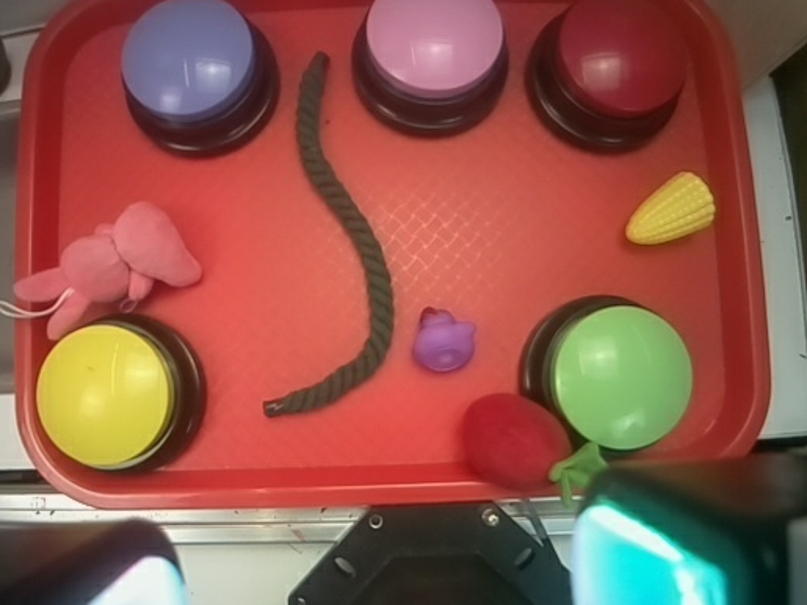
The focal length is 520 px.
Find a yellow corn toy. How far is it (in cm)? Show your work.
Location: (673, 210)
Opposite edges: (626, 233), (710, 191)
Size in the image = √((710 - 626)² + (233 - 191)²) = 94 px
Actual size ≈ 5.1 cm
Distance = focal length × actual size / size in the image = 520 × 5.1 / 94 = 28.2 cm
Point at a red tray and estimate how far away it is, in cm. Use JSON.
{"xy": [505, 235], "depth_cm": 29.4}
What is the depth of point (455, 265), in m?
0.294
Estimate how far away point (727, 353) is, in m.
0.289
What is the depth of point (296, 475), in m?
0.289
